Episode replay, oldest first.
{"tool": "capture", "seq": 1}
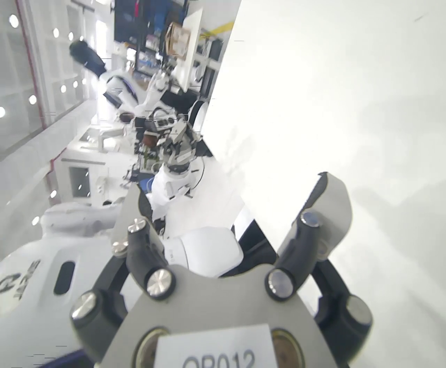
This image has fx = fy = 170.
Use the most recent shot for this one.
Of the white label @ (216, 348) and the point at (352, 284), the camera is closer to the white label @ (216, 348).
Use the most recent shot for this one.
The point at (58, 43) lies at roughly 416.6cm from the camera.
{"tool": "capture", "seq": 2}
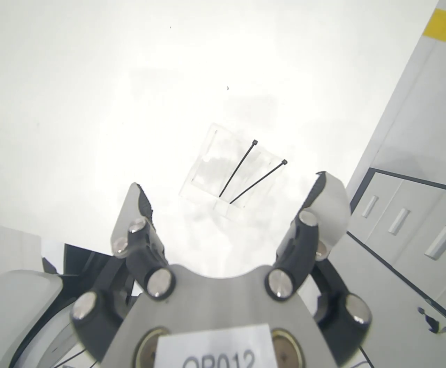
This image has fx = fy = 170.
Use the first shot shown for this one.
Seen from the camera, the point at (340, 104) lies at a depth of 22.9cm.
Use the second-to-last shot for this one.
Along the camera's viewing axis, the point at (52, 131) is 438.5cm out.
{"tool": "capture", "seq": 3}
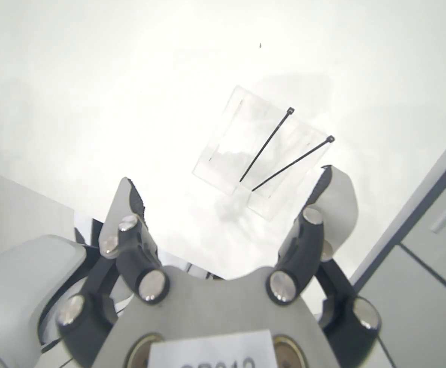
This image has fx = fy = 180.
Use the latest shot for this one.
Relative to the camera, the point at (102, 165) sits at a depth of 24.0cm.
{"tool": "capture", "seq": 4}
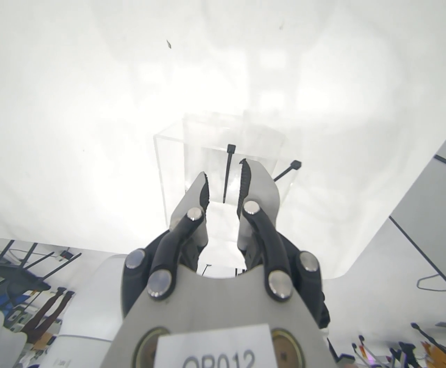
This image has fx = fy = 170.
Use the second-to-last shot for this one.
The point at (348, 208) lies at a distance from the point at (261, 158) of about 11.9cm.
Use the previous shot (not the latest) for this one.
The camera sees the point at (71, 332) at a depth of 5.9cm.
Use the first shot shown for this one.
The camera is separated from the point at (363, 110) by 20.5cm.
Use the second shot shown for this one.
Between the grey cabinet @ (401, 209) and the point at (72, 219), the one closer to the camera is the point at (72, 219).
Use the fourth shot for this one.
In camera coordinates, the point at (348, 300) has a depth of 174.3cm.
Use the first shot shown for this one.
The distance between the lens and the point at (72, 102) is 499.3cm.
